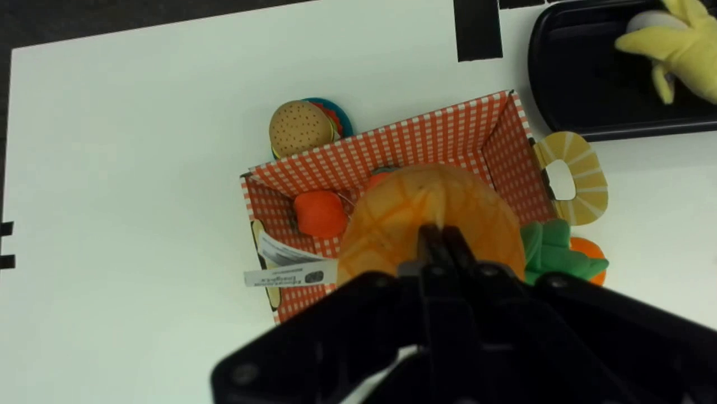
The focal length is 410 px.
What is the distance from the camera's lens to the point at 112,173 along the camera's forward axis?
1.711 feet

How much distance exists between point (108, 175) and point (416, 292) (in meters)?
0.524

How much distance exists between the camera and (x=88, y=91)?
540mm

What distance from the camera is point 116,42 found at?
54.2 centimetres

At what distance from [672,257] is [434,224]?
38.1cm

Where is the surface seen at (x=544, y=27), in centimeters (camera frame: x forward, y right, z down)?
(44.0, 19.8, -18.8)

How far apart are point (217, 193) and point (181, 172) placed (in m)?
0.056

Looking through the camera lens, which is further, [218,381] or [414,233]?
[414,233]

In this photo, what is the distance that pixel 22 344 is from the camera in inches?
20.34

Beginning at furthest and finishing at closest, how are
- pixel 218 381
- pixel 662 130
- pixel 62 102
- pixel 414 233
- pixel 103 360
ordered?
1. pixel 62 102
2. pixel 103 360
3. pixel 662 130
4. pixel 414 233
5. pixel 218 381

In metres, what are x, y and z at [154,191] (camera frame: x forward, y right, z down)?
(0.510, -0.255, -0.016)

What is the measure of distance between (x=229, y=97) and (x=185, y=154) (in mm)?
89

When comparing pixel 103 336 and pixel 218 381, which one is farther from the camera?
pixel 103 336

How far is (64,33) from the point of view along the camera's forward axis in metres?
1.420

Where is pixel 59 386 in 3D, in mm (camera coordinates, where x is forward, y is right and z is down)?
(503, -367, 223)

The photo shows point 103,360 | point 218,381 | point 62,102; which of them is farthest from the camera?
point 62,102

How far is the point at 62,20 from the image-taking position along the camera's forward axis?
1.428 meters

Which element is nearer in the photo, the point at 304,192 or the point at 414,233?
the point at 414,233

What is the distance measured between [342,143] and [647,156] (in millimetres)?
322

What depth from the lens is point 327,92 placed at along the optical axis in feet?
1.608

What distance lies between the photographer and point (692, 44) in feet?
1.267

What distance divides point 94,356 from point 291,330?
0.526m

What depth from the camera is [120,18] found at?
139.4cm
